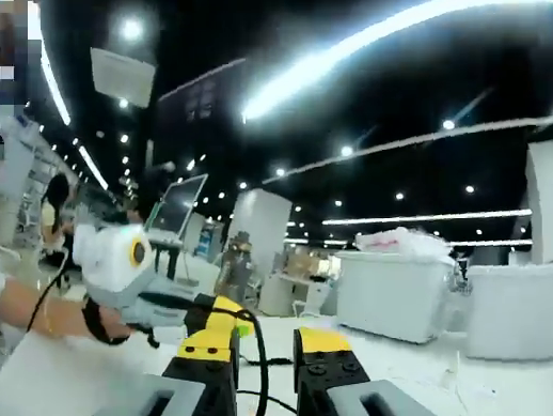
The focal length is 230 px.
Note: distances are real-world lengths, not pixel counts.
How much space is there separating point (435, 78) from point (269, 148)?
2.977 m

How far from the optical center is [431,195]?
3738mm

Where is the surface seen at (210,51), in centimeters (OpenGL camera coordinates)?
(-70.6, 172.5, -197.3)

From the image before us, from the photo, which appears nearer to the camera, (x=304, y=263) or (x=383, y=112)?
(x=383, y=112)

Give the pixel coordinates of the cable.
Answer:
[261, 410]

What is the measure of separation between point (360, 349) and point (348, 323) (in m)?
0.256

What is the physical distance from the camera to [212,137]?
2.602 feet

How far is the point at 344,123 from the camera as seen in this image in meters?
2.915

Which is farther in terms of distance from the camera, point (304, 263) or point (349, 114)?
point (304, 263)

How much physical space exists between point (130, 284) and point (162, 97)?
3.691 feet

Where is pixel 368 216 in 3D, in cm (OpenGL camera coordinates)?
(224.0, -19.0, -516.3)

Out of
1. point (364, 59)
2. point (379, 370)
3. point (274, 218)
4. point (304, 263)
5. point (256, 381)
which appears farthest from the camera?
point (274, 218)

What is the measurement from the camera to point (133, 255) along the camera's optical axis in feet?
0.598

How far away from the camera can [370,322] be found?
0.644 metres

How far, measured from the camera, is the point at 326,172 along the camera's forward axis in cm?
437.4

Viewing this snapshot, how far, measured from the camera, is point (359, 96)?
94.14 inches

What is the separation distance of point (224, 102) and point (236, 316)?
2.508 ft

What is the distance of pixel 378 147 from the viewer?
2.895 metres
